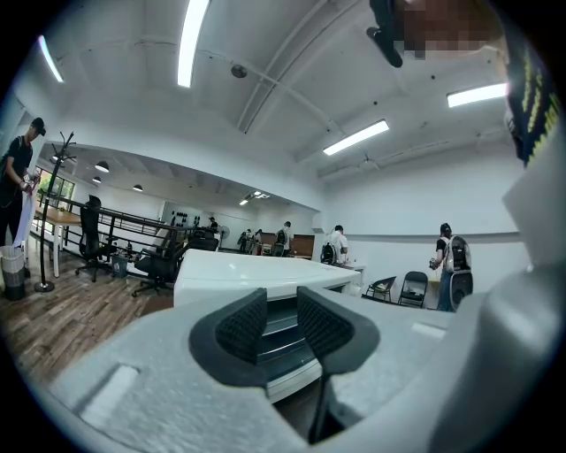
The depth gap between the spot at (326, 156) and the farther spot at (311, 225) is 1.2 m.
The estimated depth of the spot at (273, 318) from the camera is 0.2 m.
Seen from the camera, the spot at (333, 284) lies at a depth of 0.3 m.
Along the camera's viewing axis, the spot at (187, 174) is 4.0 m out.
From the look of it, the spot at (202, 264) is 0.2 m from the camera.
